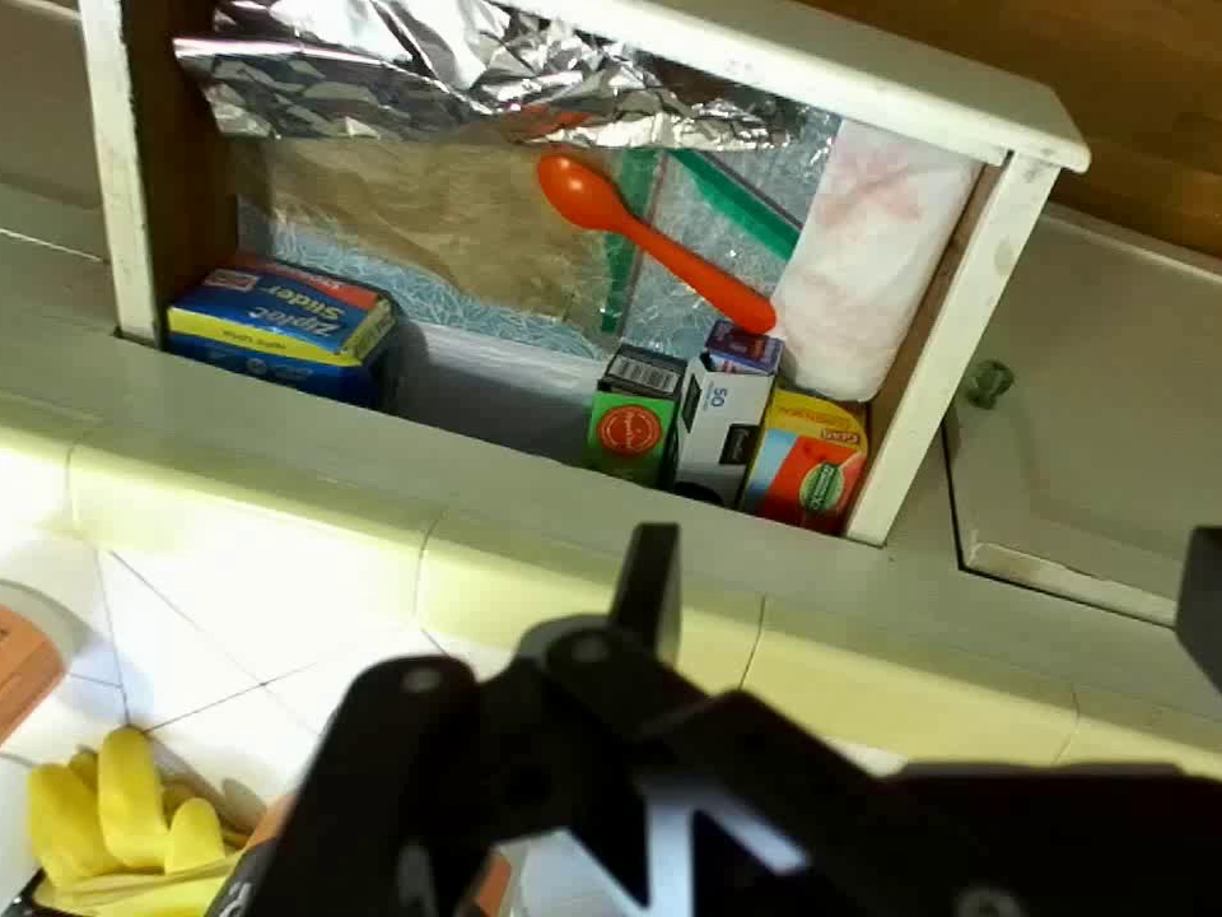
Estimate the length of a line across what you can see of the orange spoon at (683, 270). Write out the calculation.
Actual span ≈ 15.7 cm
Edge pixels: (539, 161), (767, 334)
Span in pixels = sqrt((767 - 539)^2 + (334 - 161)^2) = 286 px
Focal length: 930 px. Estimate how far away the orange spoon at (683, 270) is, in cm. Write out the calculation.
Depth = focal length * actual span / span in pixels = 930 * 15.7 / 286 = 51.1 cm
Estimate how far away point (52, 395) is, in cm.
43.8
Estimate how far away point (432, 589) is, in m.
0.42
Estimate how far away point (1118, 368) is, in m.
0.80
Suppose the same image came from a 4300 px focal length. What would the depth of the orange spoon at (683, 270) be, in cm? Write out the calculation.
Depth = focal length * actual span / span in pixels = 4300 * 15.7 / 286 = 236.0 cm
